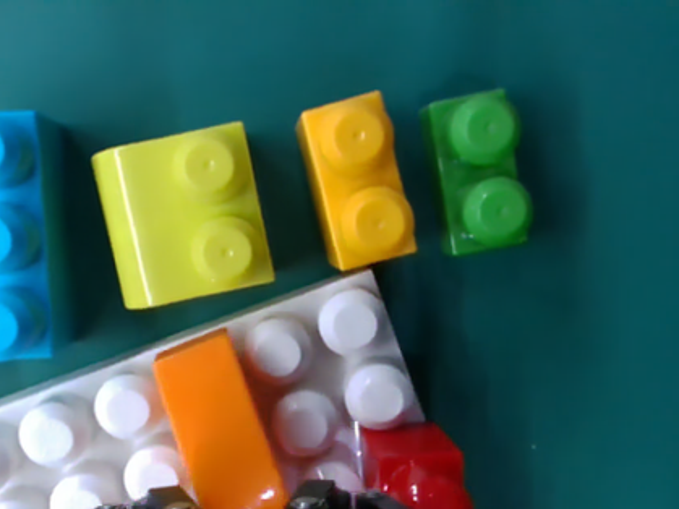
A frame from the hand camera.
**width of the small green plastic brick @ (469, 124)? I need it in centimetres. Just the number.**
3.1

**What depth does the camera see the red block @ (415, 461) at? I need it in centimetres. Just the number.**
27.1

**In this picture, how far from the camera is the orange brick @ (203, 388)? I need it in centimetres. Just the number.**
27.6

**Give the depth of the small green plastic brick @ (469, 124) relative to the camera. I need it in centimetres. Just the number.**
28.3

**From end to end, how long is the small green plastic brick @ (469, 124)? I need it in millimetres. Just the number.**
60

